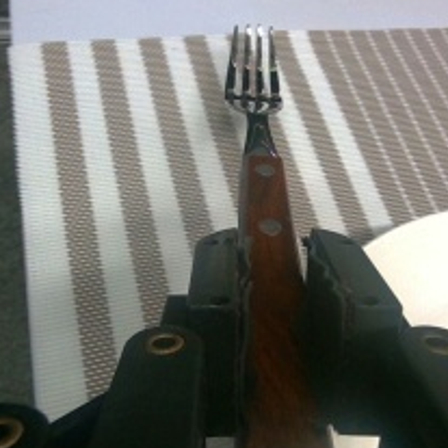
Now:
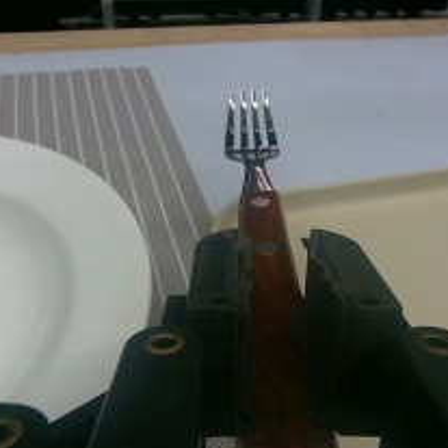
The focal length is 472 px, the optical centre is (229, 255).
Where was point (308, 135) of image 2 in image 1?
out of view
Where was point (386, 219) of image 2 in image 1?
out of view
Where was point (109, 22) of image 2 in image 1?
out of view
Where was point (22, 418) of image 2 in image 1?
on the gripper
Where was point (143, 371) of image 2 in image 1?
on the gripper
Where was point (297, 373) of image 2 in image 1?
on the gripper
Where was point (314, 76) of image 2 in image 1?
out of view
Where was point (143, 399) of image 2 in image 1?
on the gripper
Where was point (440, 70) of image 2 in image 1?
out of view
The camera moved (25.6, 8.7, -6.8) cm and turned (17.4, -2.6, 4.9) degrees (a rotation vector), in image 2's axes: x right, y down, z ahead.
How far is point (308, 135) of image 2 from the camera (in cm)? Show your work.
Same point in image 1: out of view, so can't triangulate
Depth ≈ 32.7 cm
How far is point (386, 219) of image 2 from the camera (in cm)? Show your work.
Same point in image 1: out of view, so can't triangulate
Depth ≈ 26.4 cm
